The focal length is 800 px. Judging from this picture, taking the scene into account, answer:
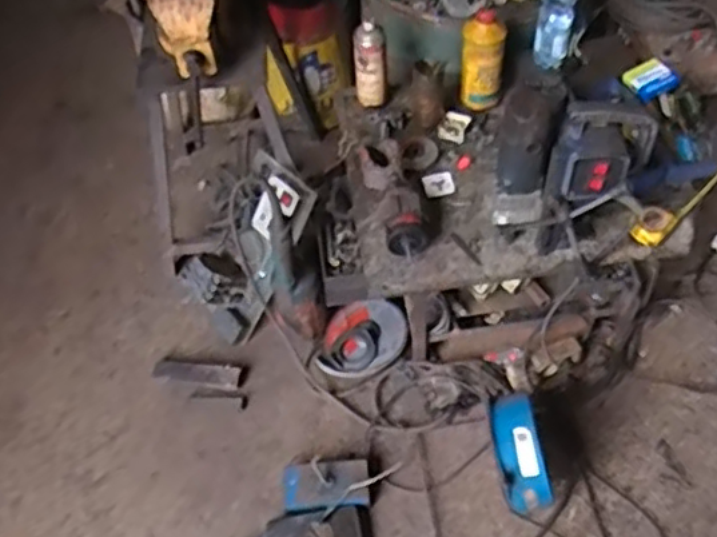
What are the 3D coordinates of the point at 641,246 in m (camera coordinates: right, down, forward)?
(0.504, -0.039, 1.414)

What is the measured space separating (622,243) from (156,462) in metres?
0.953

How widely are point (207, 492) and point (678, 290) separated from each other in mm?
1042

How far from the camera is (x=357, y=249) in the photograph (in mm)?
1470

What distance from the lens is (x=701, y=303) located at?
1.664 m

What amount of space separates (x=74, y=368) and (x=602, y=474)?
1.063 m

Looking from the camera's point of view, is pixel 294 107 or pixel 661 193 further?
pixel 294 107

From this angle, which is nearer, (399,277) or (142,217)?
(399,277)

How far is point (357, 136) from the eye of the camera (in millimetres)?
1596

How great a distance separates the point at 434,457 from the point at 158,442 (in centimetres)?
52.6

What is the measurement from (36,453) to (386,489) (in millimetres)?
672

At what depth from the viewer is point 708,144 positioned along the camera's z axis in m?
1.473

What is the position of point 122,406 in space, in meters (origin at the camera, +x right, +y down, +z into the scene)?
(-0.462, 0.270, 1.591)

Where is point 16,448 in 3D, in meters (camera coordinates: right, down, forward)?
(-0.654, 0.344, 1.565)

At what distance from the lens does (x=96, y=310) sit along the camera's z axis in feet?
5.647

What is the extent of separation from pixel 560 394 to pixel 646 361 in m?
0.205

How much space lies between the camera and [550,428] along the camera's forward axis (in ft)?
4.993

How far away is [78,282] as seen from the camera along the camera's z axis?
5.866 feet

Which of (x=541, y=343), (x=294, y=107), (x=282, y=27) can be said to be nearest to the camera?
(x=541, y=343)

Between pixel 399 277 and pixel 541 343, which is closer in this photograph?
pixel 399 277

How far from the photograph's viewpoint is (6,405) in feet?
5.296

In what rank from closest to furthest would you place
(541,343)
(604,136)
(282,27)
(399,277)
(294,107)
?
(604,136) < (399,277) < (541,343) < (282,27) < (294,107)

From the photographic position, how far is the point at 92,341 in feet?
5.551
